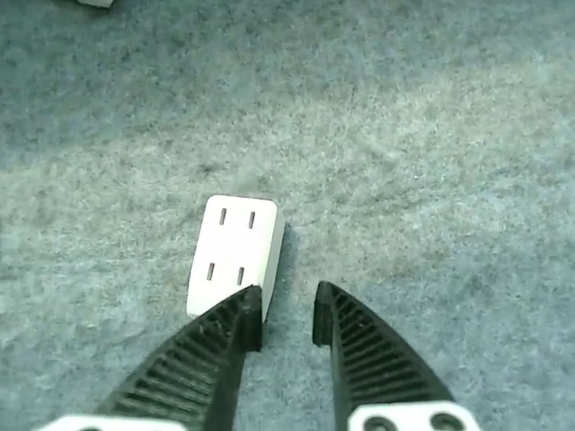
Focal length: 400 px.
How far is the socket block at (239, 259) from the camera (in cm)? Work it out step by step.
Actual size ≈ 3.3 cm
Endpoints: (194, 252), (277, 266)
Size in pixels = √((277 − 194)² + (266 − 252)²) = 84 px
Distance = focal length × actual size ÷ size in pixels = 400 × 3.3 ÷ 84 = 15.7 cm
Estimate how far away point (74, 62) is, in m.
0.21
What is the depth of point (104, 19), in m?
0.21
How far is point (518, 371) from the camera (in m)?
0.16
